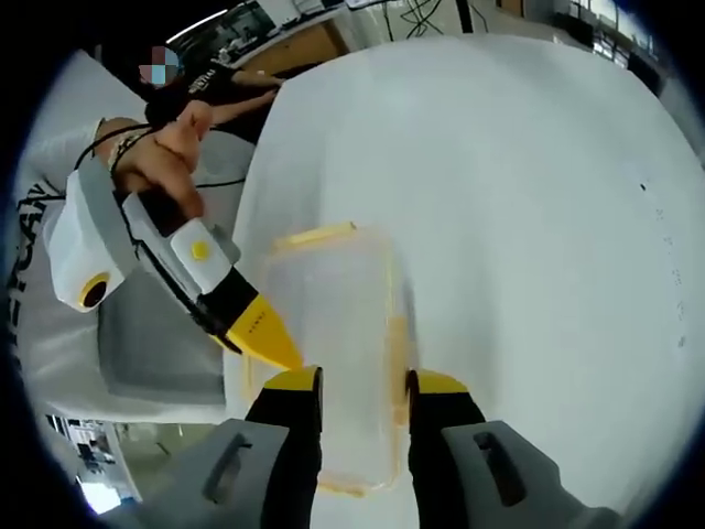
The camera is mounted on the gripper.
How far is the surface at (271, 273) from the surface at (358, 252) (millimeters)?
110
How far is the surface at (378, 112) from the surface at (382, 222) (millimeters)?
183
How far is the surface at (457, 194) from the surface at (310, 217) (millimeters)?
164
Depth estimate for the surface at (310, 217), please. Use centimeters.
26.2
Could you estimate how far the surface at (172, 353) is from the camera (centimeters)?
21.1
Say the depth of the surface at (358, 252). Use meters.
0.227
